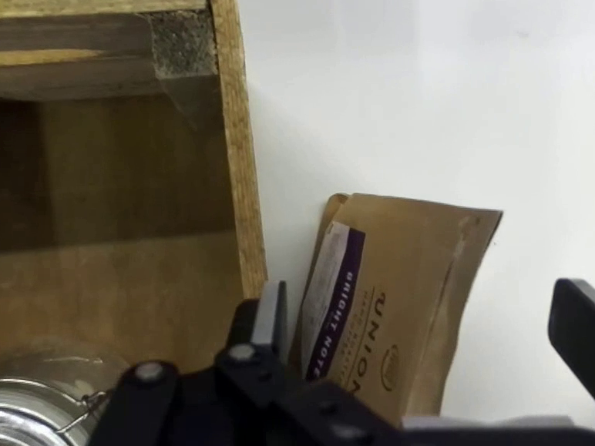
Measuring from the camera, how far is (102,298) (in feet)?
1.057

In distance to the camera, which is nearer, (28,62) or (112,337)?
(28,62)

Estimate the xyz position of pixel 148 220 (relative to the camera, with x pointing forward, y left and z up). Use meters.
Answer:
(0.323, 0.090, 0.001)

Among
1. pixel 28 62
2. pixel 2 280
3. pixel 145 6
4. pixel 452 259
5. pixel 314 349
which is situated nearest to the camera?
pixel 452 259

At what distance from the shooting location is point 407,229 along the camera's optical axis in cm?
20.2

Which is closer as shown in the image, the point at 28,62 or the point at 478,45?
the point at 28,62

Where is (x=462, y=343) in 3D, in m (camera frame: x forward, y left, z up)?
(0.349, -0.111, -0.081)

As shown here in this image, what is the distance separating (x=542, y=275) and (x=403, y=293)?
0.201 meters

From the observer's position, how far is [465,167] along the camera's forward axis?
0.344 m

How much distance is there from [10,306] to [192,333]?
107 millimetres

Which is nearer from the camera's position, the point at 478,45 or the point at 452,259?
the point at 452,259

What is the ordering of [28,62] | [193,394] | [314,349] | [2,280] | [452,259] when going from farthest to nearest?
[2,280] → [314,349] → [28,62] → [452,259] → [193,394]

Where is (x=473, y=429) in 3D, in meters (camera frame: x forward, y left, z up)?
(0.089, -0.030, -0.036)

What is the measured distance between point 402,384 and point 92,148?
23.3cm

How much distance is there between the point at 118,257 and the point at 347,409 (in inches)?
10.23

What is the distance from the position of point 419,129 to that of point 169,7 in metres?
0.197

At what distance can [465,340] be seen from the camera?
0.349 m

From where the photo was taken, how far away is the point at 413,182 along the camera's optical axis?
341mm

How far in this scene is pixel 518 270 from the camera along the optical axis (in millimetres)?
350

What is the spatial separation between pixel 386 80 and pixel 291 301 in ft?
0.504

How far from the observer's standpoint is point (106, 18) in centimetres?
19.0

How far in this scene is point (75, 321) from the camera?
0.321 meters

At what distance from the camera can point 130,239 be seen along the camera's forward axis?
1.057 feet
